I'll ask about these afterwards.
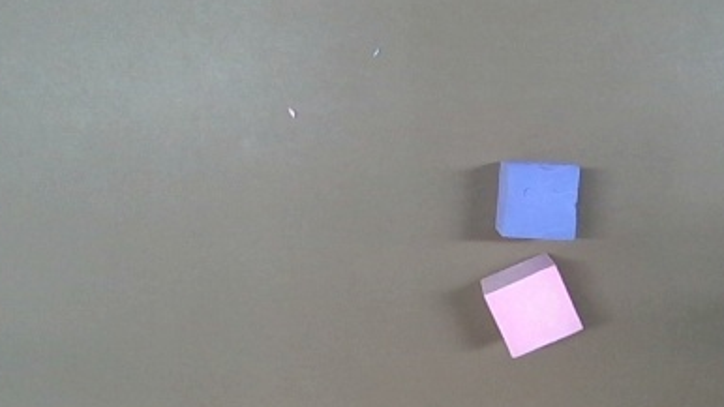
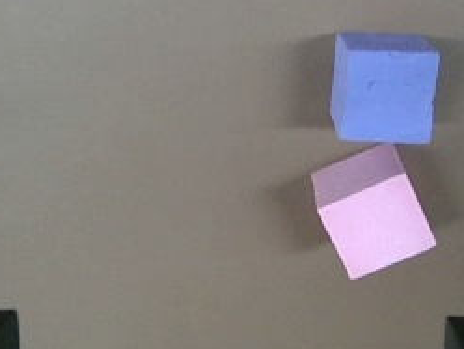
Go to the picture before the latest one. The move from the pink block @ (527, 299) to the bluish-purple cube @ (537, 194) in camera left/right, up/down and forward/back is 1 cm right, 8 cm up and 1 cm back.
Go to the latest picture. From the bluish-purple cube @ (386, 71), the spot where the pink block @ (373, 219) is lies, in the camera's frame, 0 cm left, 10 cm down and 3 cm forward.
